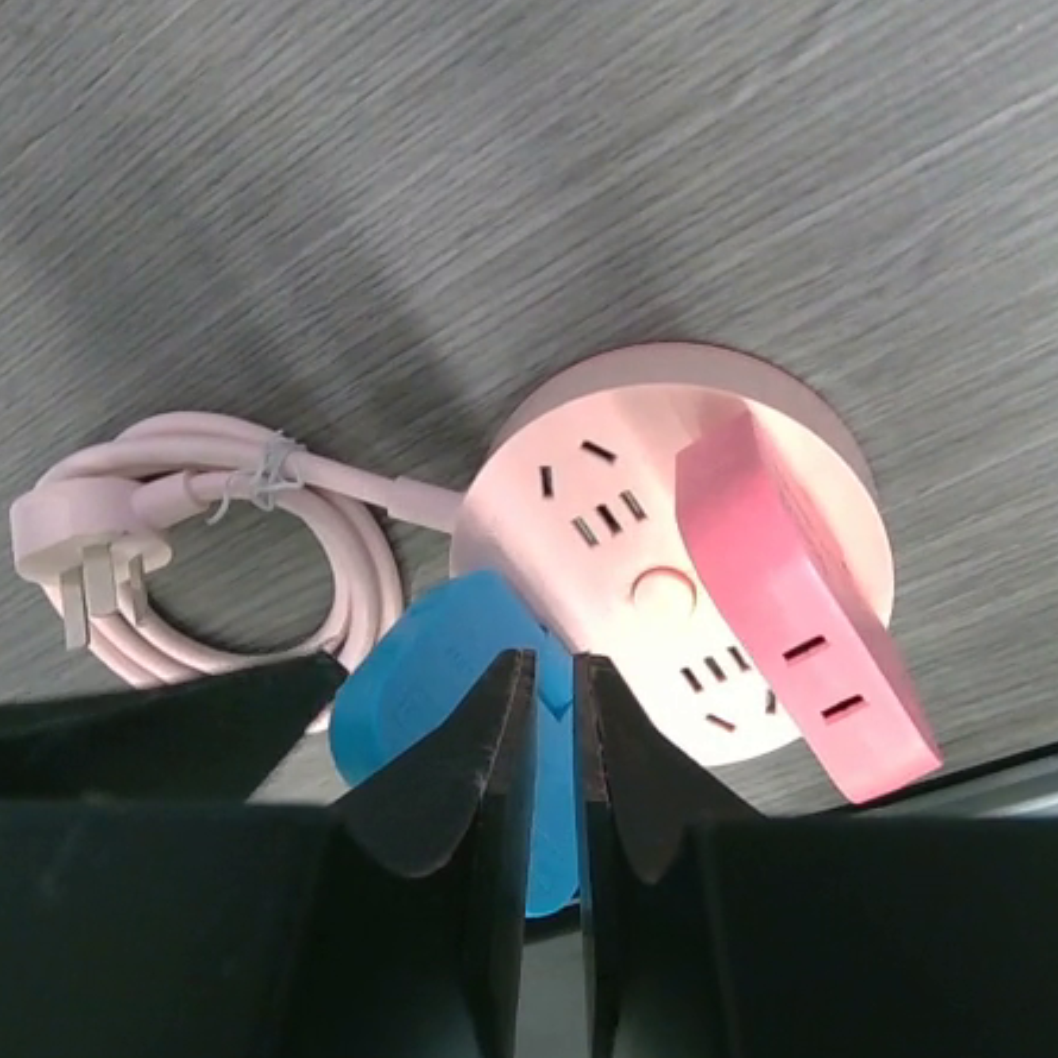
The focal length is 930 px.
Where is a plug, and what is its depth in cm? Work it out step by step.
Position in the image: (84, 543)
Endpoints: (62, 482), (115, 614)
Apparent size = √((115 - 62)² + (614 - 482)²) = 142 px
True size ≈ 3.4 cm
Distance = focal length · true size / apparent size = 930 · 3.4 / 142 = 22.3 cm
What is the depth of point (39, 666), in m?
0.293
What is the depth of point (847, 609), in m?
0.145
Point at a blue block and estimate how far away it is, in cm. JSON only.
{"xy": [471, 619], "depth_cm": 19.8}
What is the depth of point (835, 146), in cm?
18.8
